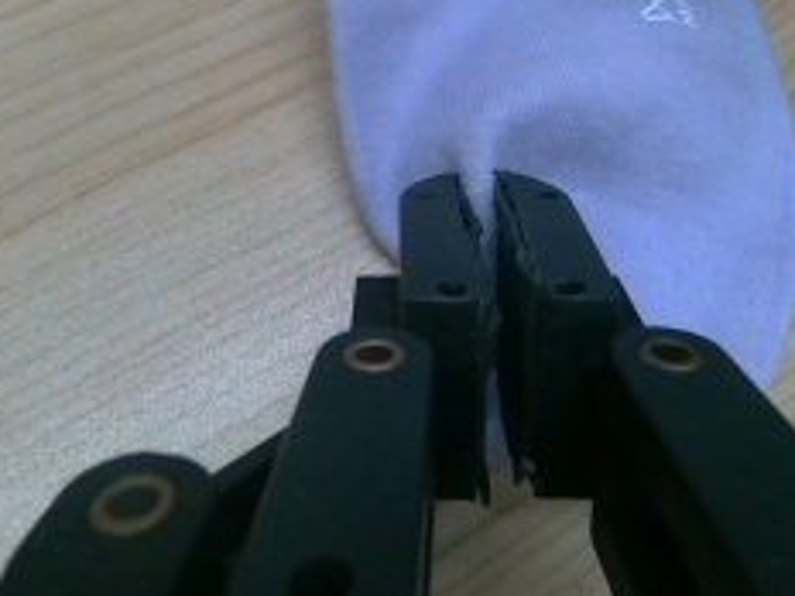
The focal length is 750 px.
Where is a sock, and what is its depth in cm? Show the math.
Pixel: (549, 42)
Opposite edges: (337, 83), (779, 83)
Span in the image = 779 - 337 = 442 px
True span ~ 6.5 cm
Depth = focal length * true span / span in the image = 750 * 6.5 / 442 = 11.0 cm
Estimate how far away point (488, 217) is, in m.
0.09
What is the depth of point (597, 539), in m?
0.08
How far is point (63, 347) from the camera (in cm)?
10.6
